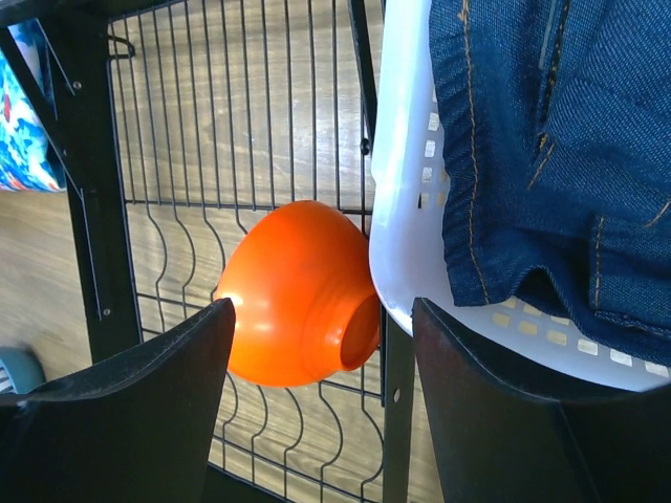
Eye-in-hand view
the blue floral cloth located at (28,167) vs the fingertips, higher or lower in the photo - higher
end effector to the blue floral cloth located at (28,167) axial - 24.2 centimetres
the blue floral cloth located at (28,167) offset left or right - left 29.4 centimetres
